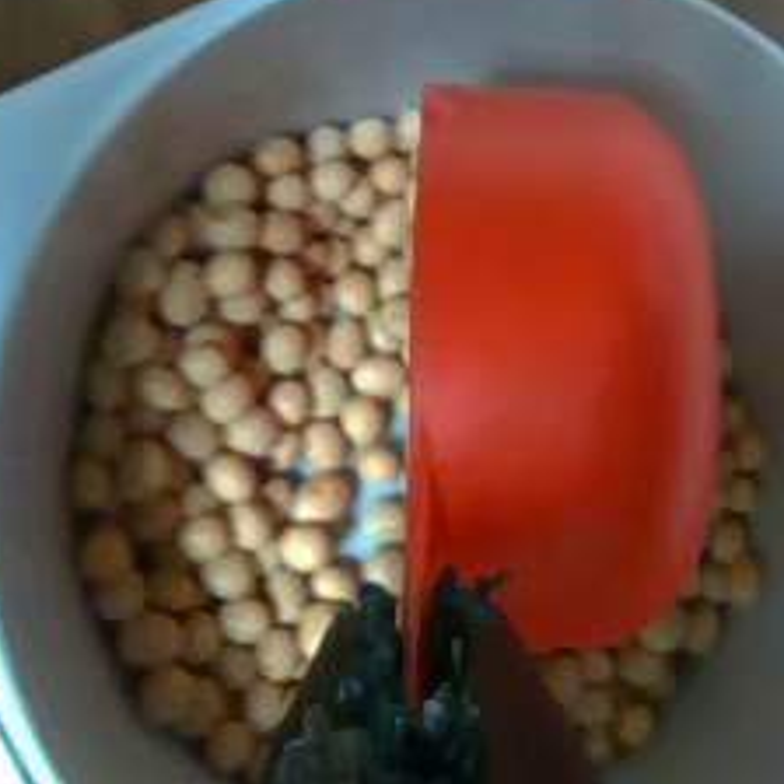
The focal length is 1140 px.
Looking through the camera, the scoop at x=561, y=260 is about 10.6 centimetres away.
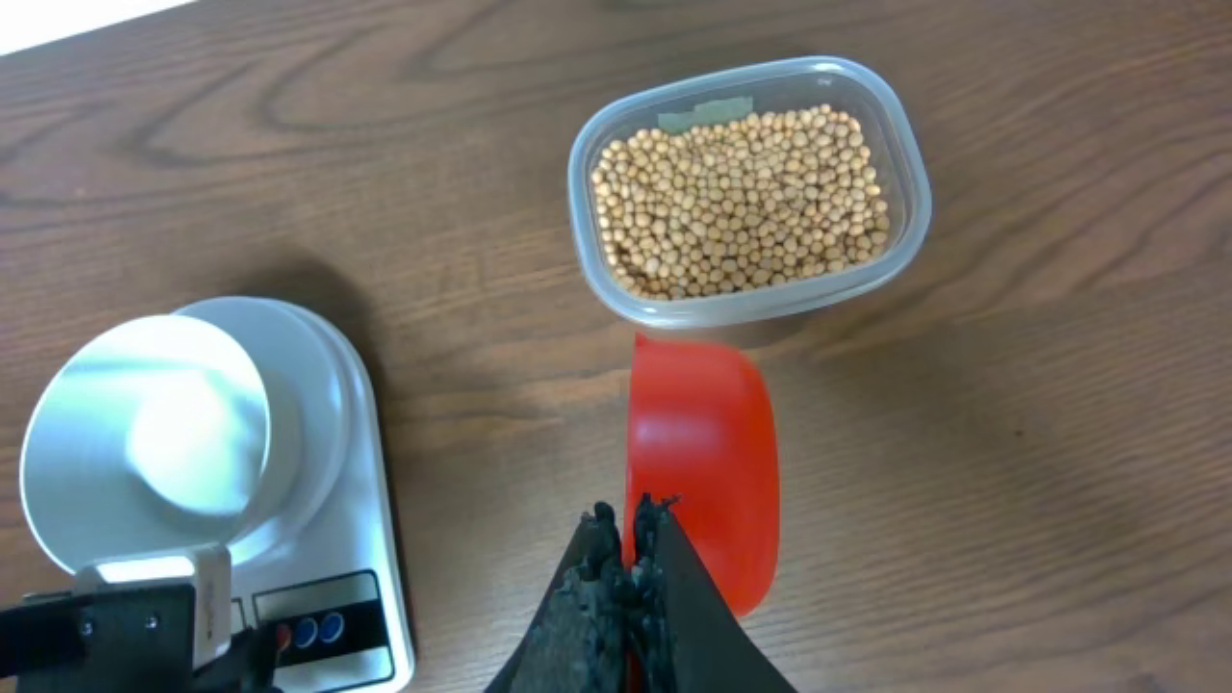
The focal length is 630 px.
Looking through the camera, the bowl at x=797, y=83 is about 30.4 centimetres away.
